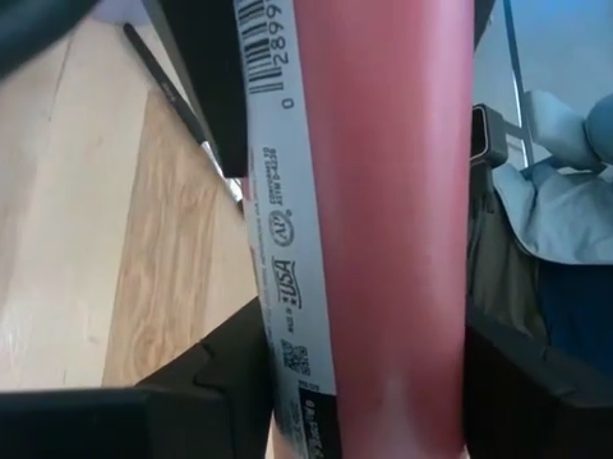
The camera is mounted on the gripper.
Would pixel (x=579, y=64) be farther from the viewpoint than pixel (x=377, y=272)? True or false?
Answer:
True
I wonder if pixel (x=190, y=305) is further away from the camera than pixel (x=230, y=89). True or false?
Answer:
True
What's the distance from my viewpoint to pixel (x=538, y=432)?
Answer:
Around 6.1 centimetres
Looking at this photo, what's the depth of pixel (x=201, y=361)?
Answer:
Around 6.8 centimetres
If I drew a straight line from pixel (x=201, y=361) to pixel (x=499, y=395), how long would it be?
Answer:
Around 5.3 centimetres
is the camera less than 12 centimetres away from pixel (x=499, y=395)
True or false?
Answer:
True
